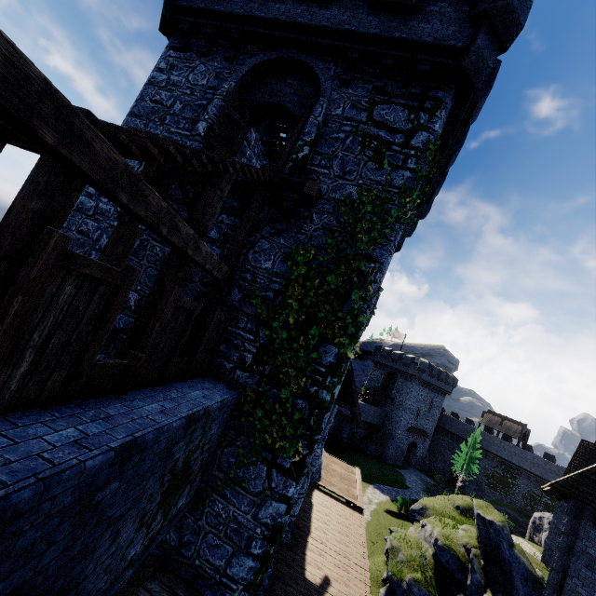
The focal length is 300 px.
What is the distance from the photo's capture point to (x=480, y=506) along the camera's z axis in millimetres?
16031

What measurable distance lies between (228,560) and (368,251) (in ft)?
25.4

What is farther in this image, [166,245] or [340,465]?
[340,465]

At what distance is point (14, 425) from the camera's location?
2639mm

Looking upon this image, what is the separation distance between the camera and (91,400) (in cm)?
367

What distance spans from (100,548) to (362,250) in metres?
6.98

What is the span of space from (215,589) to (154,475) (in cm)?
455

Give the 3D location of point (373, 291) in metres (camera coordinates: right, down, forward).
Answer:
(1.91, -0.15, 7.49)

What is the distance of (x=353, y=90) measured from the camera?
8.68 metres

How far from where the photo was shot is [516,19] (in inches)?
312

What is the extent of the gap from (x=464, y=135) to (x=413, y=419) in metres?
47.9

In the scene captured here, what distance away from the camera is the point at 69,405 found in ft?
11.0

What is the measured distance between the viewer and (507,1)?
7.65 metres

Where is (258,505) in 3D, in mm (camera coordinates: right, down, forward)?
(-890, 4658, 6699)

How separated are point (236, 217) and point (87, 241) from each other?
188 inches

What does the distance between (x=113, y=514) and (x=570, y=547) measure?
59.1 feet

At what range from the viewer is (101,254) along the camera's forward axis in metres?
5.71

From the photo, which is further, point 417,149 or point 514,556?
point 514,556

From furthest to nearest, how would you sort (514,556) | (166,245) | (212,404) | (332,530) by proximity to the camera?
(514,556) > (332,530) > (166,245) > (212,404)

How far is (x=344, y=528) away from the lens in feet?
37.2

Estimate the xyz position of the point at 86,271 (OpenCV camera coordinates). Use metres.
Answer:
(-2.07, -0.26, 2.91)

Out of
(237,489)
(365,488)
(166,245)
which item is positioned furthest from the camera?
(365,488)

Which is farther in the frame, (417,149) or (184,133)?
(184,133)
